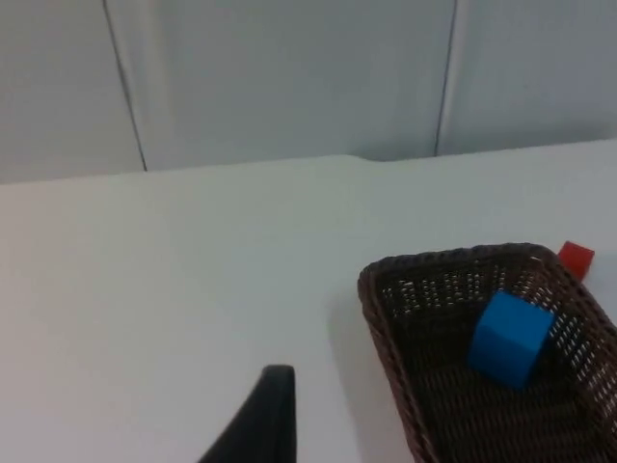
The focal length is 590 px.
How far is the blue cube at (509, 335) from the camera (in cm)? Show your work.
True span ≈ 7.1 cm
Edges: (491, 377), (525, 301)
Span in the image = √((525 - 491)² + (377 - 301)²) = 83 px
Depth = focal length × true span / span in the image = 590 × 7.1 / 83 = 50.5 cm
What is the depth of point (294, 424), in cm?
14.2
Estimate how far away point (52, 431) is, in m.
0.477
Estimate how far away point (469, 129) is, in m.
0.827
